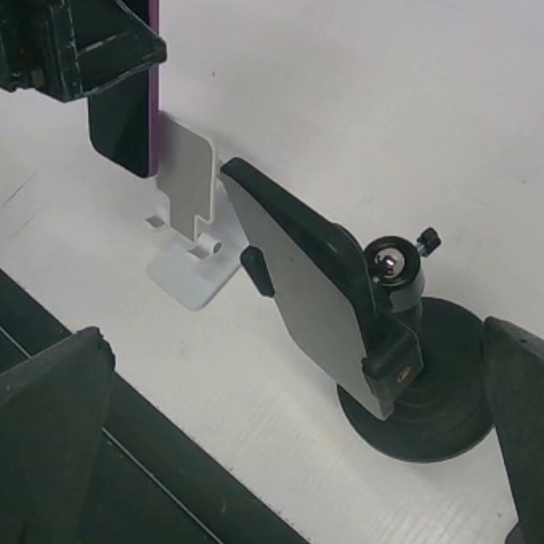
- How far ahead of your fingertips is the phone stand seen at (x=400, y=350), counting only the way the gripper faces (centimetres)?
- roughly 4.5 centimetres
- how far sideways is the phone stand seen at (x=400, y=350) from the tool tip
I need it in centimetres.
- 4.0 centimetres right
